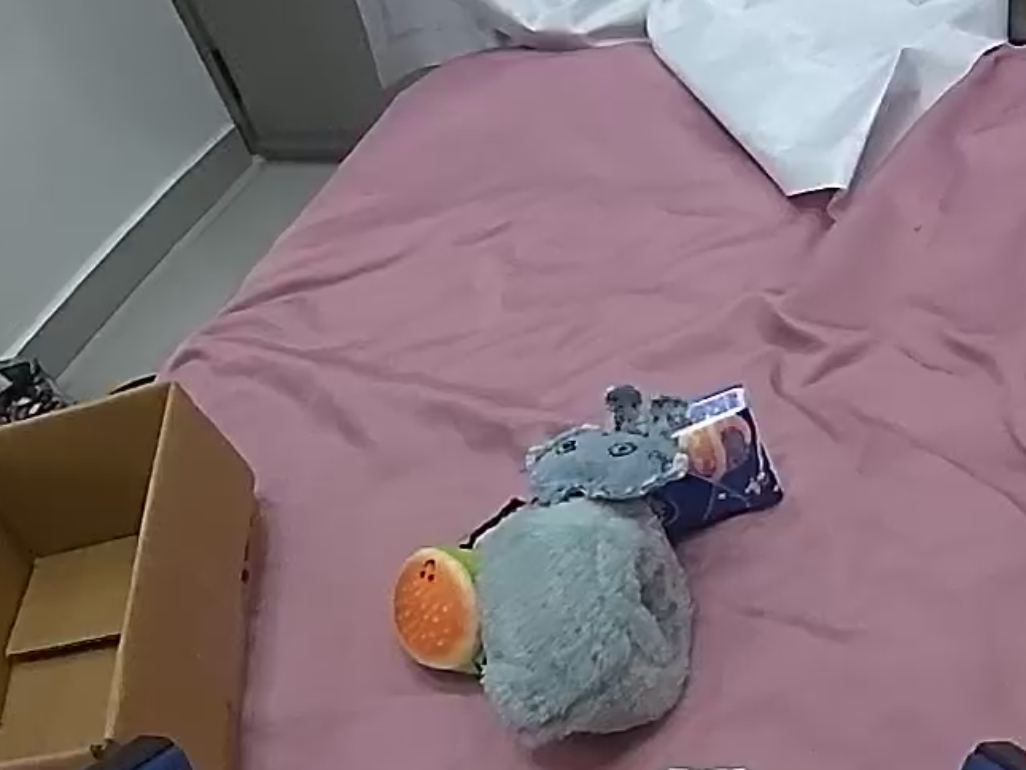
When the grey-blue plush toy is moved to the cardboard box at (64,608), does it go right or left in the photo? left
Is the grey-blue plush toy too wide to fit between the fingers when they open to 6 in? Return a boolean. false
